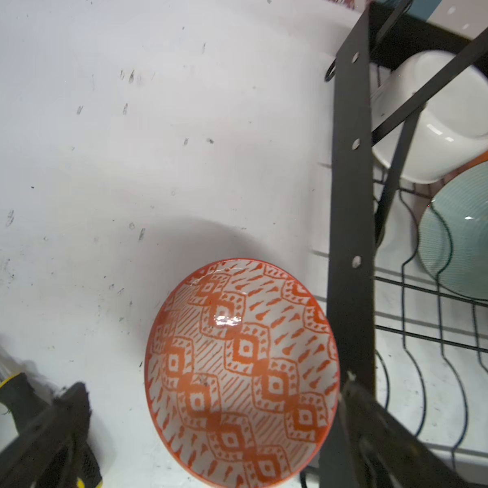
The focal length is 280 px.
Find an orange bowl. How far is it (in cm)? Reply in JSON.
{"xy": [243, 363], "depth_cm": 20.3}
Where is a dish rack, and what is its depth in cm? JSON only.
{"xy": [487, 378], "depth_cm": 24.2}
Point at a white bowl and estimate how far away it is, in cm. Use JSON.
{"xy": [460, 123], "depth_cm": 22.9}
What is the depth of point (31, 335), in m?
0.19
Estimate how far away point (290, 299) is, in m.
0.19
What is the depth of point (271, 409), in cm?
18.5
